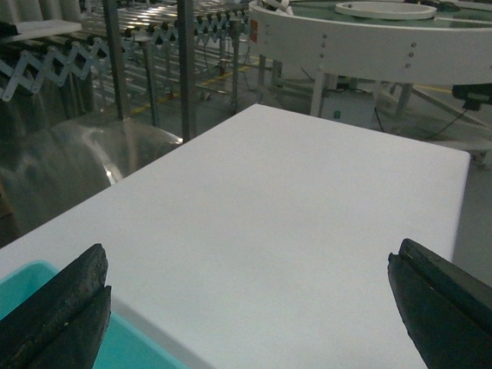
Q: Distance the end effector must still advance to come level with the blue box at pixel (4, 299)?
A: 12.4 centimeters
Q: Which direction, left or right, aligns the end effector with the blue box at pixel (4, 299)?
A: Left
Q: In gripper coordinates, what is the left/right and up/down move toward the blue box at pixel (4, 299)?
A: Left 19.0 centimeters / down 17.1 centimeters
